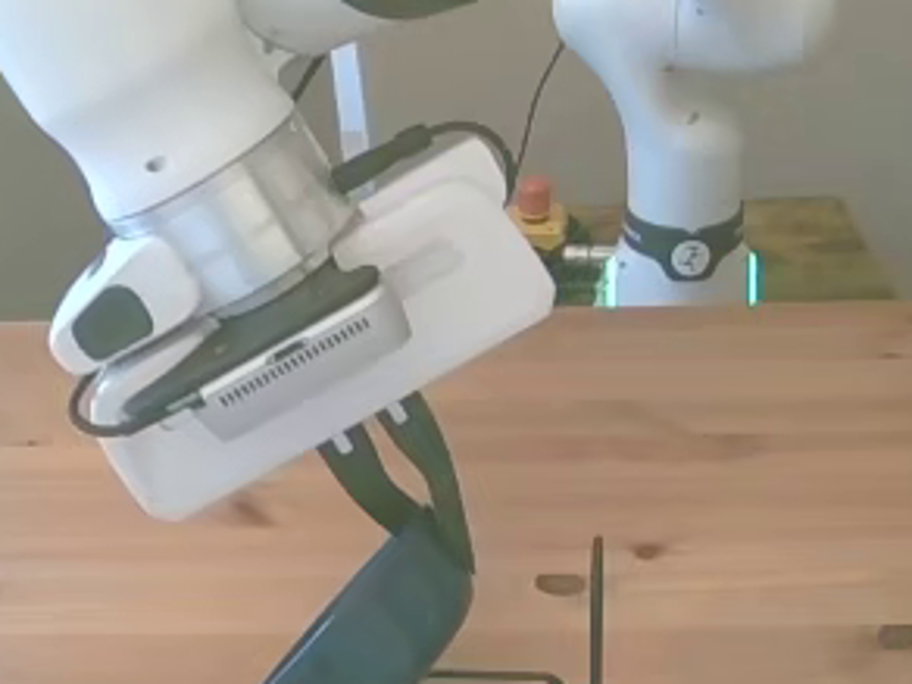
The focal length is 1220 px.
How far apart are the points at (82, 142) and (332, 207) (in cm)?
9.5
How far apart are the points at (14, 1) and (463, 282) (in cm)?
19.5
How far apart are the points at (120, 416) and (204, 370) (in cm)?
3.9
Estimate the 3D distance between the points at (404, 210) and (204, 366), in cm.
10.5
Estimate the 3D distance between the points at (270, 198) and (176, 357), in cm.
8.0
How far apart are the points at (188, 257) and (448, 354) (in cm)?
11.7
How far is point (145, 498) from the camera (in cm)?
52.0
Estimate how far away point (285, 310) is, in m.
0.484
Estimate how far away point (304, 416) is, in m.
0.518
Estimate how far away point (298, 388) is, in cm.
51.2
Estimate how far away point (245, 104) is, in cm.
45.2
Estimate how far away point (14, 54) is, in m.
0.426
